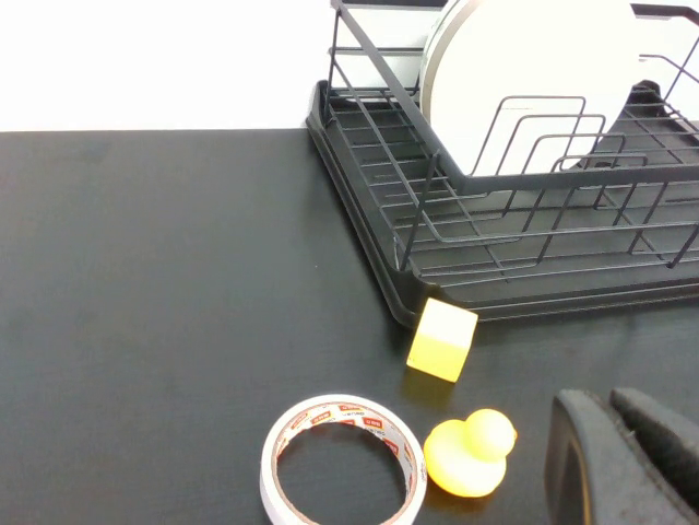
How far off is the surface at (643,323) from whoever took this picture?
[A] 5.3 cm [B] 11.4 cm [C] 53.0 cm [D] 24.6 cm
[C] 53.0 cm
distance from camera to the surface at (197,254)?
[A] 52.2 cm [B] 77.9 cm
[A] 52.2 cm
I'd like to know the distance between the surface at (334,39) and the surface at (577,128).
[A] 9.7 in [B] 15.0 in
[A] 9.7 in
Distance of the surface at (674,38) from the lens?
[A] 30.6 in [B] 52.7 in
[A] 30.6 in
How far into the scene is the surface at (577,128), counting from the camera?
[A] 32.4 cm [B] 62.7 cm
[B] 62.7 cm
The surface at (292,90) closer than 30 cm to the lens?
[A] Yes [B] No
[B] No
